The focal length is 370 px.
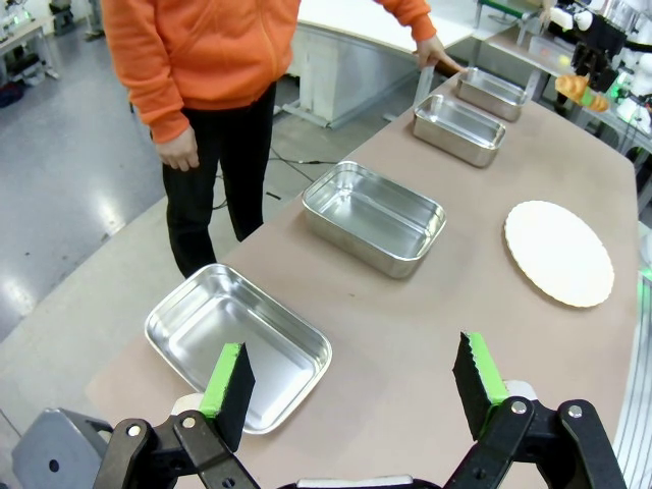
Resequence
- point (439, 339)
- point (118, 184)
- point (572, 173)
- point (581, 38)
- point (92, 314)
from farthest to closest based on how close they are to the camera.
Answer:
1. point (118, 184)
2. point (92, 314)
3. point (572, 173)
4. point (581, 38)
5. point (439, 339)

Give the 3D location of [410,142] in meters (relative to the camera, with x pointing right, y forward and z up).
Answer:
(0.166, 0.697, 0.213)

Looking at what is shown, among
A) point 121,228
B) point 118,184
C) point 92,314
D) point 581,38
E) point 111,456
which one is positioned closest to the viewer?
point 111,456

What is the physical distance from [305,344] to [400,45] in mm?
1058

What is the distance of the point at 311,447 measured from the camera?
344 millimetres

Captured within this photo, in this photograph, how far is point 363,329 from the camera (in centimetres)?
43.7

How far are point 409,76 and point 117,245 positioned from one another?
2.253 metres

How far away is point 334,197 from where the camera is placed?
56.0 cm

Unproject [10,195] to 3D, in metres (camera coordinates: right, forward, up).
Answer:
(-1.921, 1.642, 0.335)

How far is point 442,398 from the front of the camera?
15.19 inches

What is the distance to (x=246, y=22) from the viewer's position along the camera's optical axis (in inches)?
22.99

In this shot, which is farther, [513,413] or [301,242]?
[301,242]

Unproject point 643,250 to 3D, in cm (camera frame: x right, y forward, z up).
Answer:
(85.2, 72.7, 0.0)

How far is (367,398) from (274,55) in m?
0.677

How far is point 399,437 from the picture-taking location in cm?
35.6

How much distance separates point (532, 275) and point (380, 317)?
0.246m

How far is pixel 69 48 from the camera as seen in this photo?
124.57 inches

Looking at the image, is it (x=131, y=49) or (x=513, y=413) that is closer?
(x=513, y=413)

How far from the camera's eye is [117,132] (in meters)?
2.030

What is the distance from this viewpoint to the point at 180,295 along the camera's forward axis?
39.0 centimetres

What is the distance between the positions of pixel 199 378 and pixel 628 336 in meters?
0.634

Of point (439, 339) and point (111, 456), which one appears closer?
point (111, 456)

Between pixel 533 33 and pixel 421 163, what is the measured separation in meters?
1.583
